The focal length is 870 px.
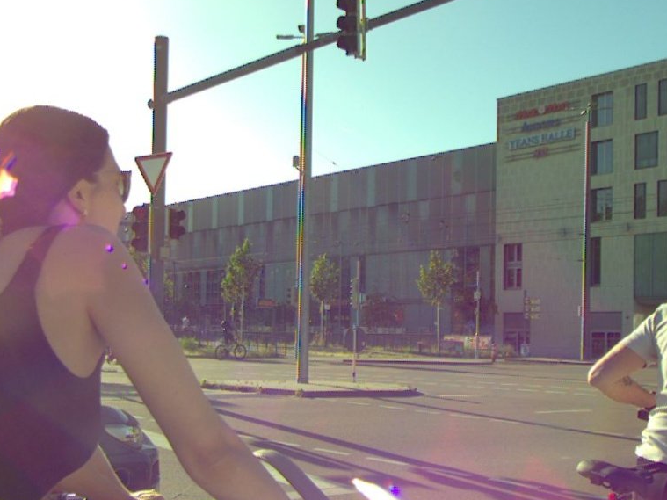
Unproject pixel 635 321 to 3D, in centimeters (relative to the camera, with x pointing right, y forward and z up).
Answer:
(98, 308, -24)

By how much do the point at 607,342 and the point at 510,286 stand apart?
73.2 m

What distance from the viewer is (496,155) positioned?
7702 cm

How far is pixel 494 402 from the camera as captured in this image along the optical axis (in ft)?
51.6

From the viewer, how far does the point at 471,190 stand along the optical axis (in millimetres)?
78780

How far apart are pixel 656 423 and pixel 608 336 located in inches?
14.0

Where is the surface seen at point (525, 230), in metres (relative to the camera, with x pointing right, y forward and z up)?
(15.15, 74.55, 1.35)

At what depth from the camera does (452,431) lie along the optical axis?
11292mm

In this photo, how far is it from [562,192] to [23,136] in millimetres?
73623

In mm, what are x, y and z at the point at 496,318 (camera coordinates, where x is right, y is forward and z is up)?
(13293, 75669, -5625)

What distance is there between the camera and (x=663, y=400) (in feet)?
9.52

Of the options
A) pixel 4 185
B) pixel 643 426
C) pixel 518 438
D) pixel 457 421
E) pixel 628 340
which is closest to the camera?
pixel 4 185

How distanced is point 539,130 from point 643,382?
73240 millimetres

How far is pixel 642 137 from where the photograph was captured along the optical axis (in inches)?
2712

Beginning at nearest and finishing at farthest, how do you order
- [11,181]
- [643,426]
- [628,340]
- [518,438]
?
[11,181]
[643,426]
[628,340]
[518,438]

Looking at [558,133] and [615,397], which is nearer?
[615,397]

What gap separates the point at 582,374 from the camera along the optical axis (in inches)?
125

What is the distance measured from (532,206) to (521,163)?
12.1 ft

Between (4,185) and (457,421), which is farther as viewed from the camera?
(457,421)

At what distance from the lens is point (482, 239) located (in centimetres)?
7766

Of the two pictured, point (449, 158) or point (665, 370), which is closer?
point (665, 370)

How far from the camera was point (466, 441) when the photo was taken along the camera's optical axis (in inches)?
406

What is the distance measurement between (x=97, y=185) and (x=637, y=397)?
2.21 metres
